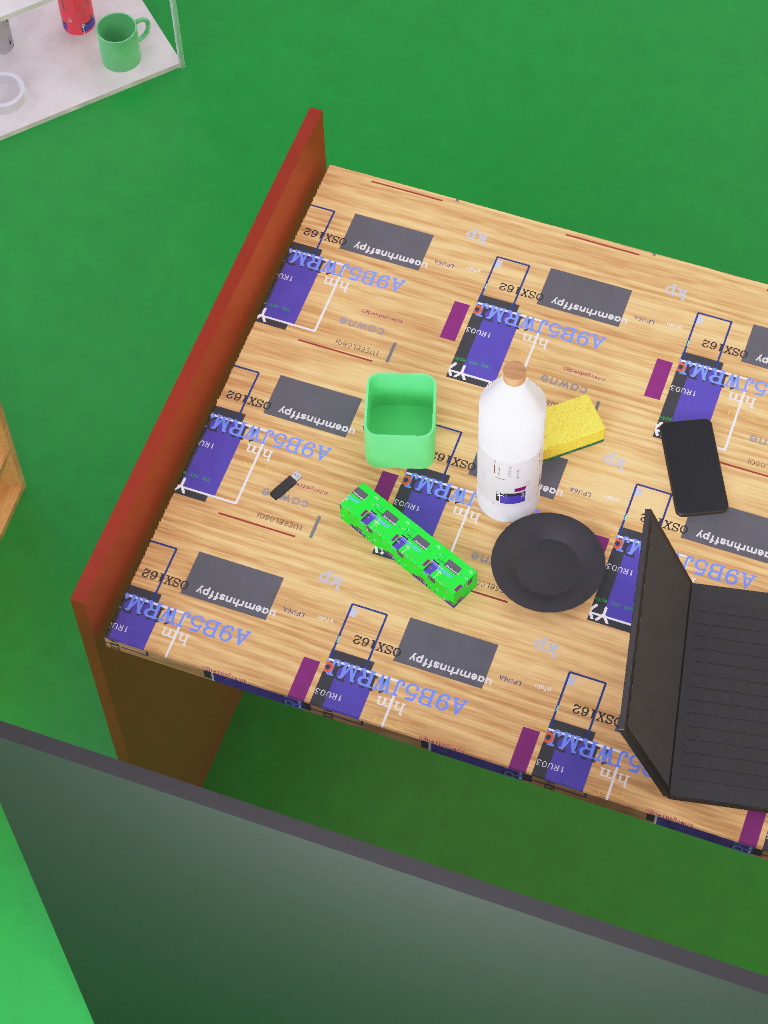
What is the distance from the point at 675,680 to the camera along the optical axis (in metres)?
2.96

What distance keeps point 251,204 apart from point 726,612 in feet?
5.93

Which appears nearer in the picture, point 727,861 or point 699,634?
point 699,634

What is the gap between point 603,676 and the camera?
3008 mm

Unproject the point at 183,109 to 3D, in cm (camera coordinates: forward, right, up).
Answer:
(464.4, -41.1, 82.6)

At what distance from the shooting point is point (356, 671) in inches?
118.86

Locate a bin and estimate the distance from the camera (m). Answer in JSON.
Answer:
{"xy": [400, 420], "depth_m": 3.214}

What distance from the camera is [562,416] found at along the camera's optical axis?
124.92 inches

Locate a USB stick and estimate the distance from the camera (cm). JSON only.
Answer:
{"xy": [285, 485], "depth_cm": 315.8}

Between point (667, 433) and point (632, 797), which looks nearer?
point (632, 797)

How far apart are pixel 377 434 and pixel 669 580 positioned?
0.45 meters

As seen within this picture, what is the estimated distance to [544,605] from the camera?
3048 mm

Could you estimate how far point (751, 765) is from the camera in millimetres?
2925

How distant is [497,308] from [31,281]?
141.8 cm

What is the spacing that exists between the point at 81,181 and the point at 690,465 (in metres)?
1.84

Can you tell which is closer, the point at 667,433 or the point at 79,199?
the point at 667,433

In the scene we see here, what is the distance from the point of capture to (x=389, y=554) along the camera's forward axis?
3.10 m

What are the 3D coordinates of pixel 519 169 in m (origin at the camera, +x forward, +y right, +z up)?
(4.547, 0.272, 0.688)

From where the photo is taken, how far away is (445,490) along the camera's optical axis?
3.16 metres
